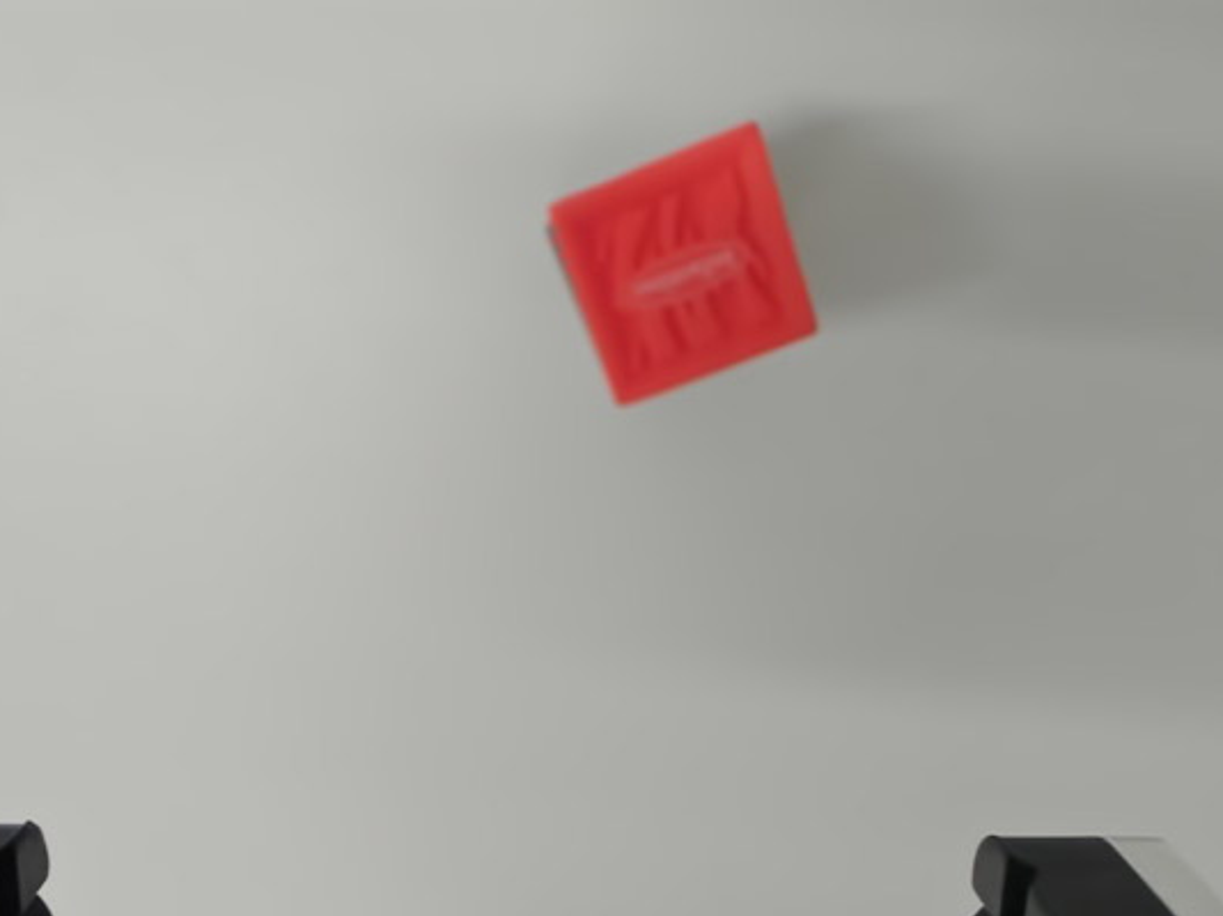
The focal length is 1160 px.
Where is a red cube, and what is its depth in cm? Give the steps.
Location: (678, 251)
Opposite edges: (581, 306), (785, 227)
Apparent size = √((785 − 581)² + (306 − 227)²) = 219 px
Actual size ≈ 5.4 cm
Distance from the camera = focal length × actual size / apparent size = 1160 × 5.4 / 219 = 28.6 cm
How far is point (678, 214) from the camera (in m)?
0.291
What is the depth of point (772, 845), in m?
0.457
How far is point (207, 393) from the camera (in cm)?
41.2
